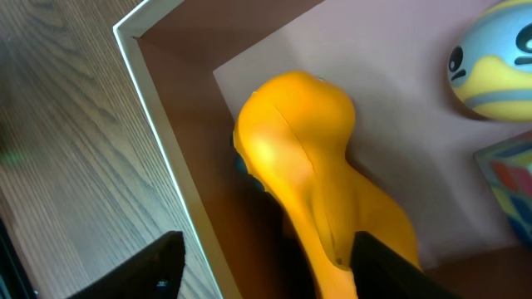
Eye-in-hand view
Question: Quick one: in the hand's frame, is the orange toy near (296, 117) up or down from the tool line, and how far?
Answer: 35 mm up

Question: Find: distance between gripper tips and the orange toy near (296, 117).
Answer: 55 mm

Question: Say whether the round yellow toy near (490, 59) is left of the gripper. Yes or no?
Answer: no

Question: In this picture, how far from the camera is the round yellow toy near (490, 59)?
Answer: 113 mm

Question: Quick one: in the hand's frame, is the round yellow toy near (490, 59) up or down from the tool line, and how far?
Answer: 58 mm up

